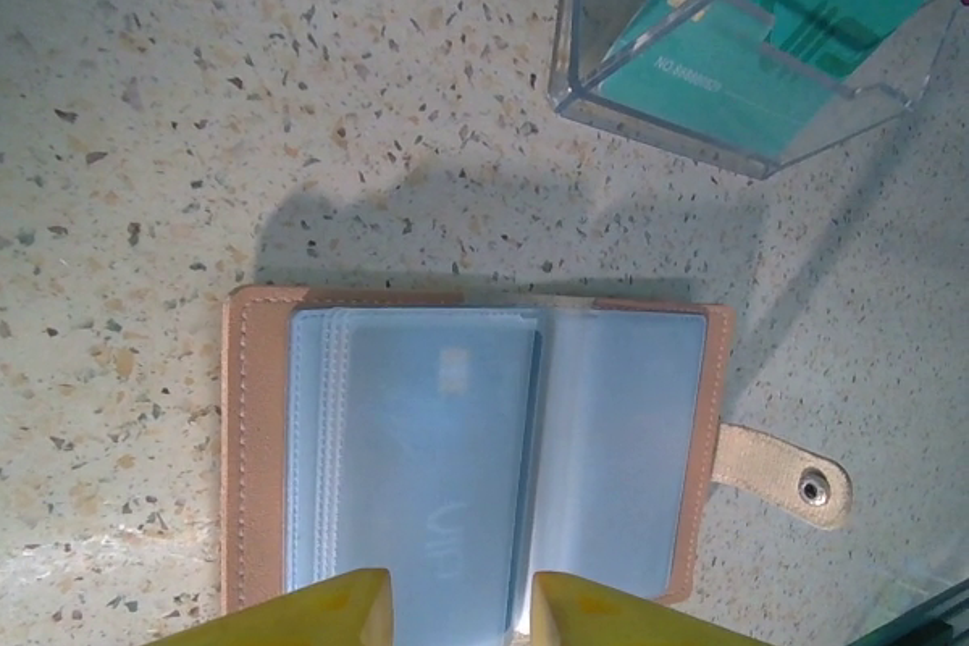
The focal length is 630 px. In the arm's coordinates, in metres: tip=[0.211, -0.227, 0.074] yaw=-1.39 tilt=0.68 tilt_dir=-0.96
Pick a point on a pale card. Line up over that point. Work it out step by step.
Pale card: pixel (420, 456)
Spot straight below the gripper: (313, 489)
Gap right in the picture ≈ 0.026 m
Gap up in the picture ≈ 0.003 m
Picture right, in the arm's axes = (cos(yaw), sin(yaw)) = (cos(-1.39), sin(-1.39)) = (0.180, -0.984)
Picture up, in the arm's axes = (-sin(yaw), cos(yaw)) = (0.984, 0.180)
Move = gap right × picture right + gap up × picture up = 0.026 × (0.180, -0.984) + 0.003 × (0.984, 0.180) = (0.008, -0.025) m
New position = tip + move = (0.211, -0.227) + (0.008, -0.025) = (0.219, -0.252) m
Length of the move = √(0.008² + (-0.025)²) = 0.026 m
Lined up to begin with (within 0.02 m)? 0.026 ≥ 0.02, so no
